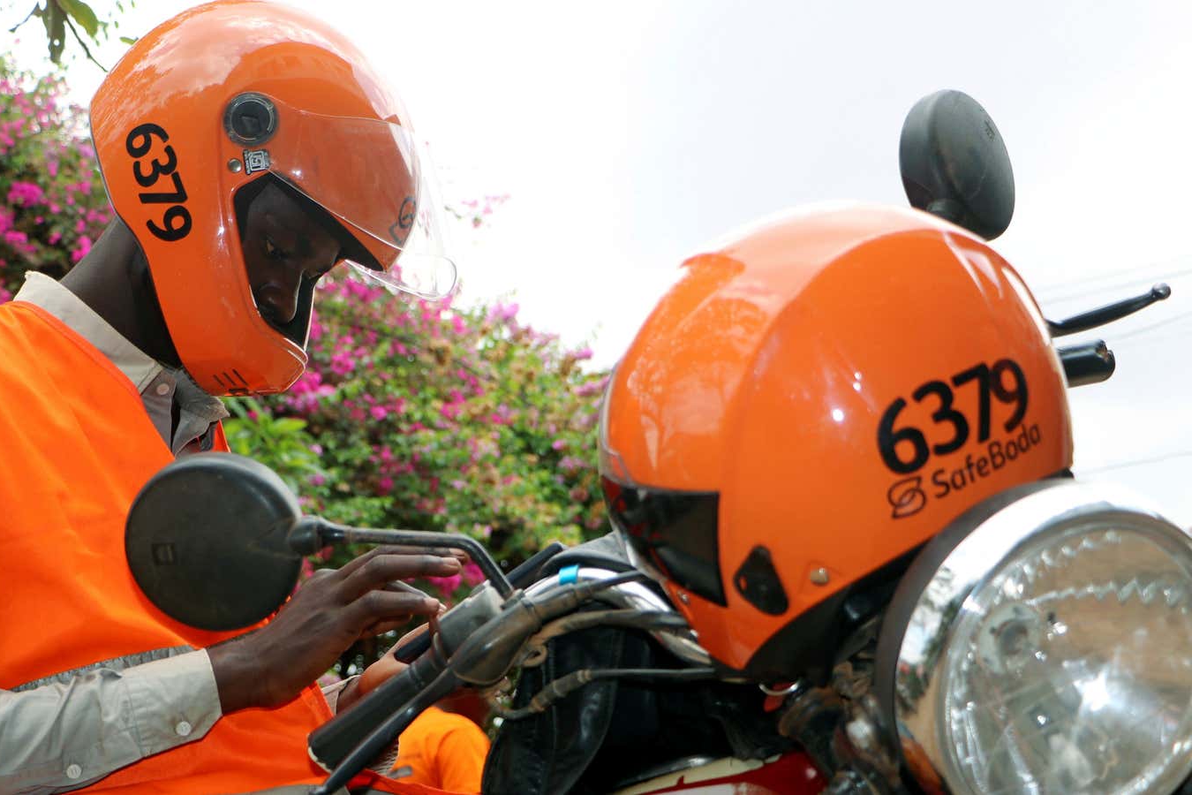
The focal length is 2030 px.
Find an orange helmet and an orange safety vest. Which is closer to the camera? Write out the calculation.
Orange helmet: at (821, 419), depth ~ 114.1 cm
Orange safety vest: at (69, 531), depth ~ 156.3 cm
Compare the depths: 114.1 < 156.3
Closer to the camera: orange helmet
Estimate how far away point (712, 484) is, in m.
1.155
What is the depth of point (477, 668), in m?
1.213
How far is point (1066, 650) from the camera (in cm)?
108.6
